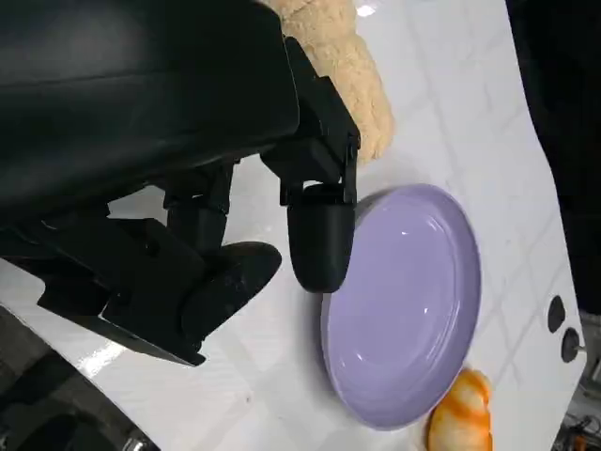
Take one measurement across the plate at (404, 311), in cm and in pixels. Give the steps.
Actual size: about 19.5 cm
Edge pixels: (360, 419), (444, 192)
Apparent size = sqrt((444 - 360)^2 + (419 - 192)^2) = 242 px
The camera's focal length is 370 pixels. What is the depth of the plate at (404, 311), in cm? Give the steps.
Depth = focal length * actual size / apparent size = 370 * 19.5 / 242 = 29.8 cm
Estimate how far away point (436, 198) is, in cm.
31.8
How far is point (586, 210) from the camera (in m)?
0.792
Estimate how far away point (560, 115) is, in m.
0.748
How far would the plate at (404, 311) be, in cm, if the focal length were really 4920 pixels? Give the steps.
Depth = focal length * actual size / apparent size = 4920 * 19.5 / 242 = 396.4 cm
